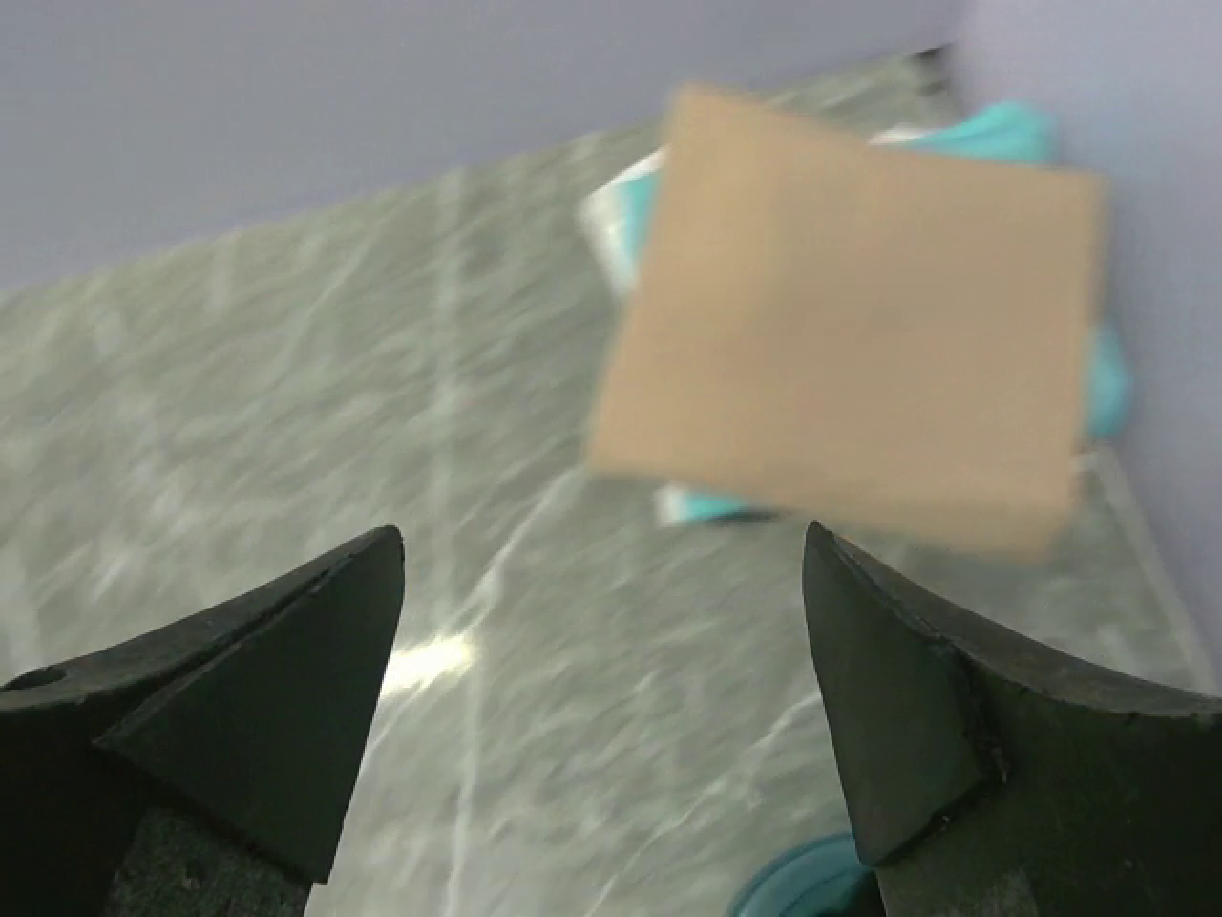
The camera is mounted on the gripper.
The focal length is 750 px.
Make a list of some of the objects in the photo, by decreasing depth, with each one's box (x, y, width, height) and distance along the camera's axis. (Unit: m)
teal plastic bag: [621, 101, 511, 413]; 0.417 m
teal round container: [727, 833, 142, 84]; 0.387 m

